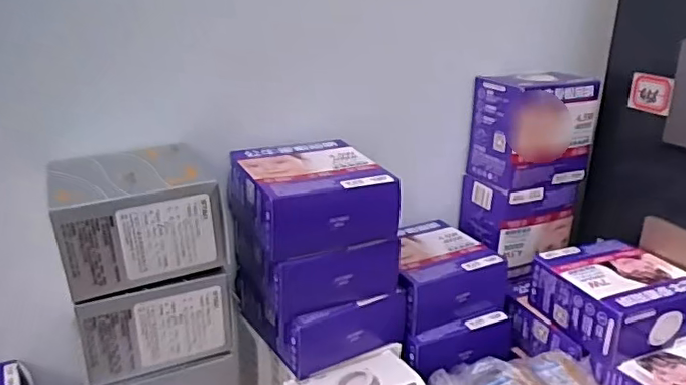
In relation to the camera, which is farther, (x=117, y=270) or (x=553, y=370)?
(x=553, y=370)

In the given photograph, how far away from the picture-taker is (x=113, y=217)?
346 mm

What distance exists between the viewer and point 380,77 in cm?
99.0

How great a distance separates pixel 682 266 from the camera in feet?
1.627

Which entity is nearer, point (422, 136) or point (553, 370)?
point (553, 370)

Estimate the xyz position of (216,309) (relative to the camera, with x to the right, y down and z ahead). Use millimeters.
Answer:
(-85, 79, 397)

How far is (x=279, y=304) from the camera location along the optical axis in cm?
42.1

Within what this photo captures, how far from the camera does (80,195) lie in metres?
0.344

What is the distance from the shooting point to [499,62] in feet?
3.562

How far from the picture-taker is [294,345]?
425 mm

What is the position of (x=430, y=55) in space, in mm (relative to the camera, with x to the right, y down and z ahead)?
(156, -244, 1053)

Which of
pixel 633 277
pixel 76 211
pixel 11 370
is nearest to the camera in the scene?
pixel 76 211

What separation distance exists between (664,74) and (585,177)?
12.8 centimetres

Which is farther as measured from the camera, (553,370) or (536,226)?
(536,226)

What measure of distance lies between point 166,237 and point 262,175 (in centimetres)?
8.4

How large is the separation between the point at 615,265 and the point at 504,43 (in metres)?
0.677

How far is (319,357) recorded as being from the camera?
1.436ft

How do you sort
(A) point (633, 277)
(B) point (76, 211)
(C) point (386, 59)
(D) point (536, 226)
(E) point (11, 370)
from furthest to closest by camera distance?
(C) point (386, 59) > (D) point (536, 226) > (A) point (633, 277) > (E) point (11, 370) > (B) point (76, 211)

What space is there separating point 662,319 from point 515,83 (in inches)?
8.89

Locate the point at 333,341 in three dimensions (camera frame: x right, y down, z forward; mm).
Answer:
(-7, 111, 440)

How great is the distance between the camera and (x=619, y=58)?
1.737 feet

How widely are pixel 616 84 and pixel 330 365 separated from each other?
358 millimetres

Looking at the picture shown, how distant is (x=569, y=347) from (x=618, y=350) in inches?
1.64
